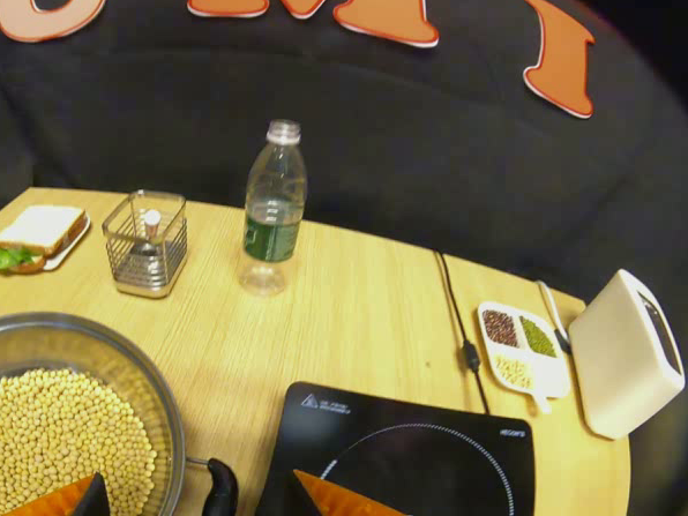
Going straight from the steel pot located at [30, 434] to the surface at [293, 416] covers 22.0 centimetres.
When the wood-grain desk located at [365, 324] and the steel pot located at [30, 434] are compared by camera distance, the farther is the wood-grain desk.
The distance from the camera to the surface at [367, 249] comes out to 60.0 centimetres.
